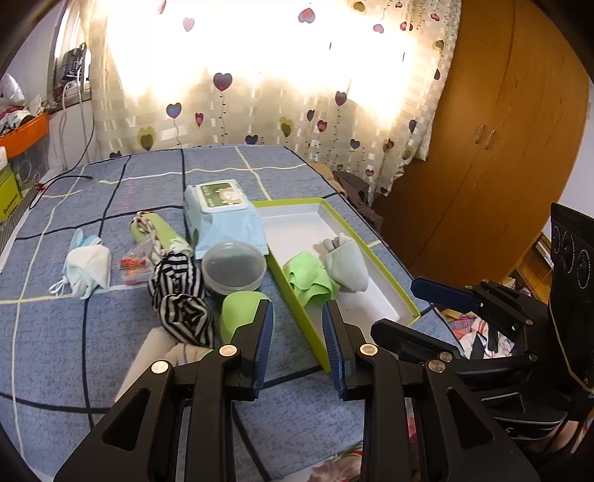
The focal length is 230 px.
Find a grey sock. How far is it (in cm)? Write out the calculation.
Position in the image: (347, 261)
Edges: (338, 235), (352, 291)
Apparent size = √((352 − 338)² + (291 − 235)²) = 58 px
Physical size ≈ 8.2 cm
Distance from the camera = focal length × physical size / apparent size = 230 × 8.2 / 58 = 32.5 cm
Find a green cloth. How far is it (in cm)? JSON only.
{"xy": [308, 276], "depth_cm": 30.4}
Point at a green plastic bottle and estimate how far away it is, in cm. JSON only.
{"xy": [241, 312], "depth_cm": 19.9}
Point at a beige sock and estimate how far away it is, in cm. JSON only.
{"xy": [156, 352], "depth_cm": 17.5}
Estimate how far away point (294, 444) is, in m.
0.16
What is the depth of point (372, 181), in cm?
103.1
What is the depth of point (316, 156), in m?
0.91
